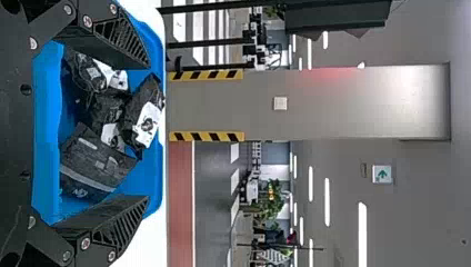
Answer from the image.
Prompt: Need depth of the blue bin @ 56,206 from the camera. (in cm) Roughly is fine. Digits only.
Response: 24

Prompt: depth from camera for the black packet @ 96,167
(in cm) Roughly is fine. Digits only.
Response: 31

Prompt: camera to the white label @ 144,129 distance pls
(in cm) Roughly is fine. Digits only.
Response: 39

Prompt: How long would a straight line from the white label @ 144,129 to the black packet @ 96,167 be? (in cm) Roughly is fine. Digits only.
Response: 10

